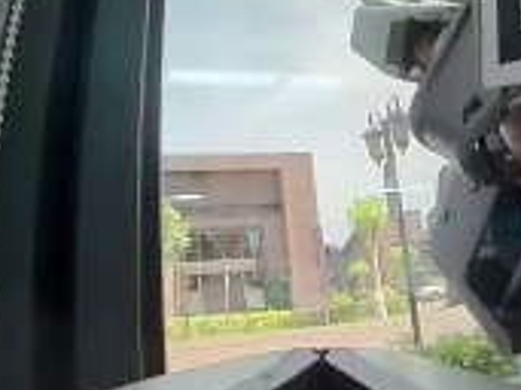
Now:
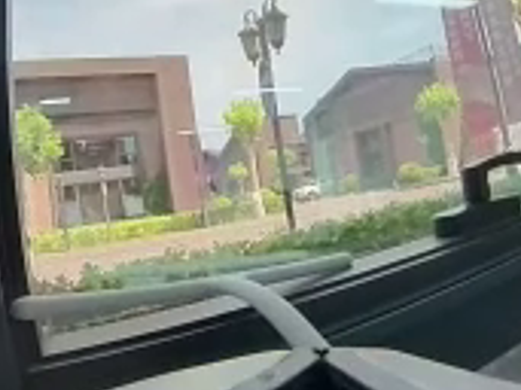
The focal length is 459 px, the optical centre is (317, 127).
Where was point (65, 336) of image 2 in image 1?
out of view
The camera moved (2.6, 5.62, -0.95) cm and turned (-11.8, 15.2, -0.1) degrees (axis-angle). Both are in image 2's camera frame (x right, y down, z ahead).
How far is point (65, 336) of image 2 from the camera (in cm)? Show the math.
Match in image 1: out of view, so can't triangulate
Depth by eye ≈ 23.2 cm
